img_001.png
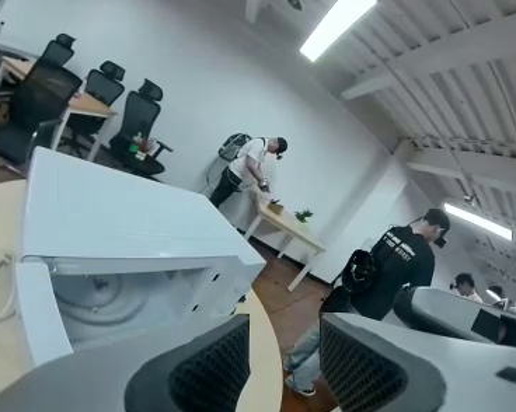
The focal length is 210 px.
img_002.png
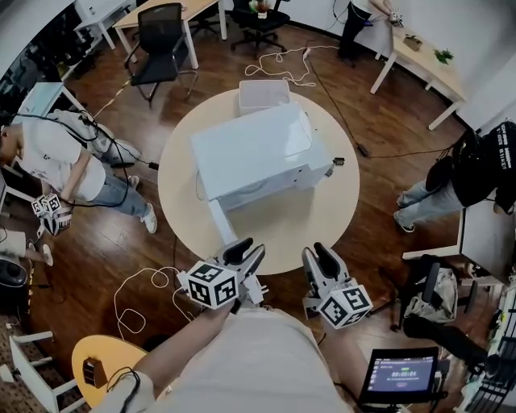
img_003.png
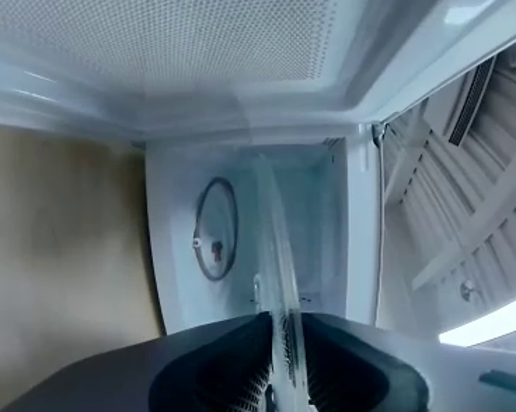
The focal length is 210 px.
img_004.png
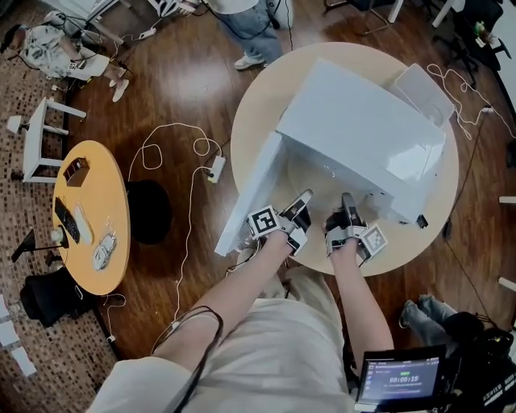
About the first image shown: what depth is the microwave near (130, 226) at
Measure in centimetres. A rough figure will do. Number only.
31

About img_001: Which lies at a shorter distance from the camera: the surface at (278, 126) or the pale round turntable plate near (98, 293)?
pale round turntable plate near (98, 293)

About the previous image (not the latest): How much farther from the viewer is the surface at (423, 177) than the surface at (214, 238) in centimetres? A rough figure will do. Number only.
238

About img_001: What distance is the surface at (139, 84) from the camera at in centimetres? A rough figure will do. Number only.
249

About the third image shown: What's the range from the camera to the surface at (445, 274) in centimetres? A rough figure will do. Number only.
207

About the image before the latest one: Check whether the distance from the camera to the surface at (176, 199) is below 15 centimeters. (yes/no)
No

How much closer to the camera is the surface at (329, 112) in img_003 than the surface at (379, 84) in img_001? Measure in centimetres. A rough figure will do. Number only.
186

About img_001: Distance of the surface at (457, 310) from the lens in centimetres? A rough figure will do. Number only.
11

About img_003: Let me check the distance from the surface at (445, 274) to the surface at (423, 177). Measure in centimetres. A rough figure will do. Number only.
152

